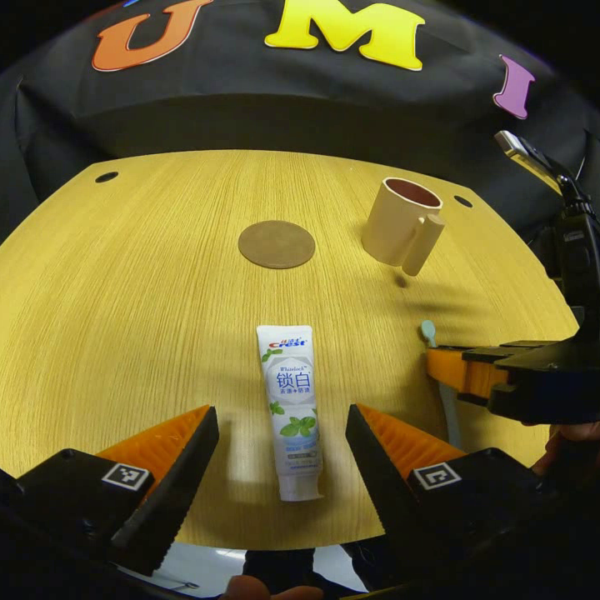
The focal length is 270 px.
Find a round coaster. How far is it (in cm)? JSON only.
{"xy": [276, 242], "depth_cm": 30.5}
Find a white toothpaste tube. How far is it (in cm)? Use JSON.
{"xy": [287, 355], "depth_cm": 18.9}
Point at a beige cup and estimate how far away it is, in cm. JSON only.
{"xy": [406, 226], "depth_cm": 25.4}
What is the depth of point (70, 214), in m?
0.312
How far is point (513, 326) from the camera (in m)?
0.282
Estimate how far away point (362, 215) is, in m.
0.372
